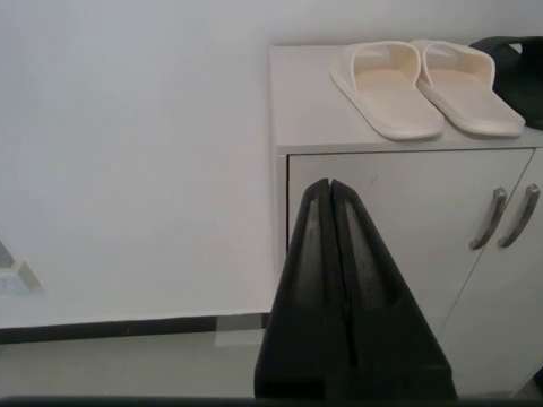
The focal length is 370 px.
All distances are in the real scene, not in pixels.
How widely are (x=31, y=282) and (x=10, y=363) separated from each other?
24.4cm

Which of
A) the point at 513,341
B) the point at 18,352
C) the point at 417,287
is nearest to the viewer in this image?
the point at 417,287

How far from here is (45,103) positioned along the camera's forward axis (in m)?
0.518

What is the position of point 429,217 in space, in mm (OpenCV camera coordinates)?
(152, 13, 344)

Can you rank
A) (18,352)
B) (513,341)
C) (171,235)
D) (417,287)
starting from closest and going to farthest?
1. (417,287)
2. (513,341)
3. (171,235)
4. (18,352)

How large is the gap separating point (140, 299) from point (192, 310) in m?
0.110

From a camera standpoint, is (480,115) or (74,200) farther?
(74,200)

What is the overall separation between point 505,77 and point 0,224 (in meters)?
0.758

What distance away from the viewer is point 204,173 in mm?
592

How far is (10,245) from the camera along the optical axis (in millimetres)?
671

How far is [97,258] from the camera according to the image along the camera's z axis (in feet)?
2.292

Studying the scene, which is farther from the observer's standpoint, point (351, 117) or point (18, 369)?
point (18, 369)

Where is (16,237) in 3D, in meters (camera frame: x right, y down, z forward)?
(-0.434, 0.059, 0.659)

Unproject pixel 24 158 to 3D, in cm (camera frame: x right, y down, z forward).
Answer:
(-36.1, -6.6, 56.7)

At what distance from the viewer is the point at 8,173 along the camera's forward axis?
1.905ft

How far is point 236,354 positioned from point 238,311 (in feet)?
0.315

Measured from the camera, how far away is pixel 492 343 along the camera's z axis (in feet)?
1.694

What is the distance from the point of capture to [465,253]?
0.383 meters

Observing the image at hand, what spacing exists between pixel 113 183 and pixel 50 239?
0.176 metres

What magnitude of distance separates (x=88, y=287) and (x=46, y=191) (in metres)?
0.235

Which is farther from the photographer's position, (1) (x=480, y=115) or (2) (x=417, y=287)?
(2) (x=417, y=287)

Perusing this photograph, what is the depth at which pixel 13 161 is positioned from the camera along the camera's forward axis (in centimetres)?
56.9

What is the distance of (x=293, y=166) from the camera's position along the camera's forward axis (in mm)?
295
